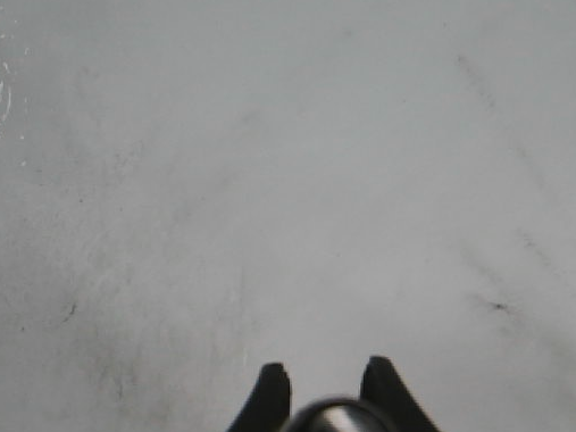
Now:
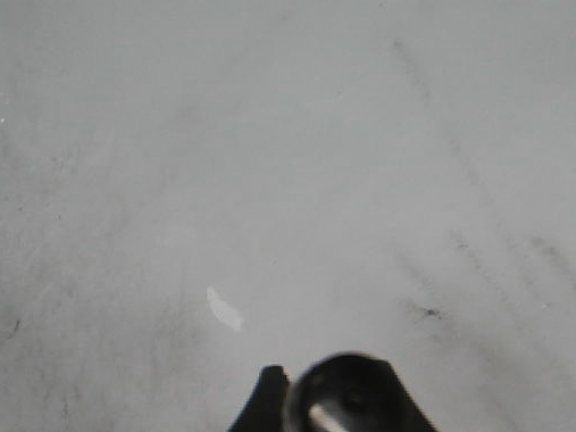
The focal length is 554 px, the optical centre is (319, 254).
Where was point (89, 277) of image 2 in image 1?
[149, 266]
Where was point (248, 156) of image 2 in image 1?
[313, 155]
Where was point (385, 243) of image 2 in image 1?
[452, 239]
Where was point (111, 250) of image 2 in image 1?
[173, 240]
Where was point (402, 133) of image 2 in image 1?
[469, 137]
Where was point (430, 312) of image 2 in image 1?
[498, 306]
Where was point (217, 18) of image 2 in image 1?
[285, 30]
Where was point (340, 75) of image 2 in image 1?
[406, 83]
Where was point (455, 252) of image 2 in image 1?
[523, 249]
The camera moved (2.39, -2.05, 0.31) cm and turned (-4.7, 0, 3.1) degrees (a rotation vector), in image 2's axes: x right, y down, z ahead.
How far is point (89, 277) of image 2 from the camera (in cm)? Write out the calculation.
Same point in image 1: (149, 266)
Lens distortion: small
Corrected for the turn = (149, 266) rotated by (4.7, 0, -3.1) degrees = (149, 230)
Shift in x = 149 - 89 = 60 px
Pixels from centre = 149 - 319 = -170 px
Depth = (focal length · move right - pixels from centre · move ahead) / shift = (554 · 2.39 - (-170) · 0.31) / 60 = (1324.06 - (-52.7)) / 60 = 1376.76 / 60 = 22.9 cm
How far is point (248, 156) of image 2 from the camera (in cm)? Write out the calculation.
Same point in image 1: (313, 155)
Lens distortion: small
Corrected for the turn = (313, 155) rotated by (4.7, 0, -3.1) degrees = (306, 108)
Shift in x = 306 - 248 = 58 px
Pixels from centre = 306 - 319 = -13 px
Depth = (focal length · move right - pixels from centre · move ahead) / shift = (554 · 2.39 - (-13) · 0.31) / 58 = (1324.06 - (-4.03)) / 58 = 1328.09 / 58 = 22.9 cm
